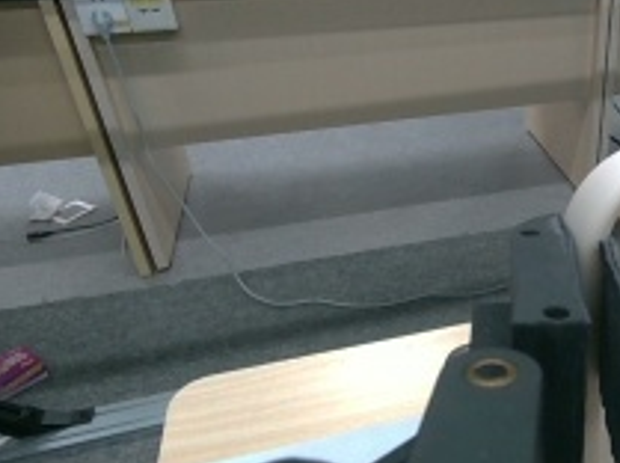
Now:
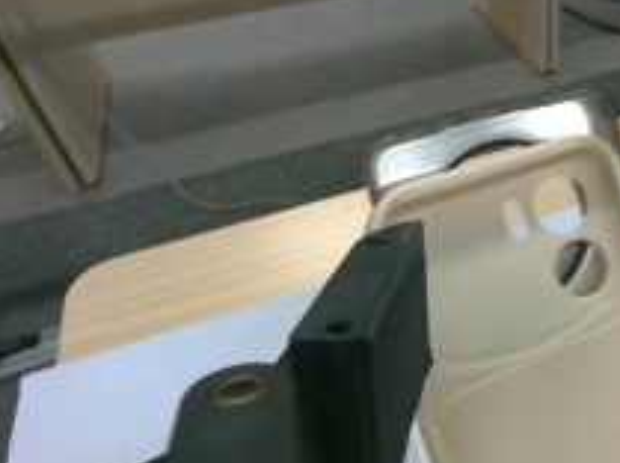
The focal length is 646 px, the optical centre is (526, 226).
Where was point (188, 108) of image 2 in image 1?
[257, 205]
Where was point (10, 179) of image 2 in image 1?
[90, 258]
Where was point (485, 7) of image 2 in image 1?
[539, 133]
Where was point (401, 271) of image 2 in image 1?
on the gripper
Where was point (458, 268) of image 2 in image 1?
hidden
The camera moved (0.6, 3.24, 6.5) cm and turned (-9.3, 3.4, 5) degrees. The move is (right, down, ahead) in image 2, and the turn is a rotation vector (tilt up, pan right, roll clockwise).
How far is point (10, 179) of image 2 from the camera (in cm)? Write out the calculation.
In image 1: (90, 258)
Lens distortion: too large to triangulate
Estimated depth ≈ 156.5 cm
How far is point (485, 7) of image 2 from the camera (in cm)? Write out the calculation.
In image 1: (539, 133)
Lens distortion: small
Corrected for the turn = (539, 133) rotated by (9.3, -3.4, -5) degrees = (487, 23)
Parallax in y = 23 - 7 = 16 px
Pixels from centre = 23 - 226 = -203 px
Depth = (focal length · move down - pixels from centre · move ahead) / parallax = (646 · 3.24 - (-203) · 6.5) / 16 = (2093.04 - (-1319.5)) / 16 = 3412.54 / 16 = 213.3 cm
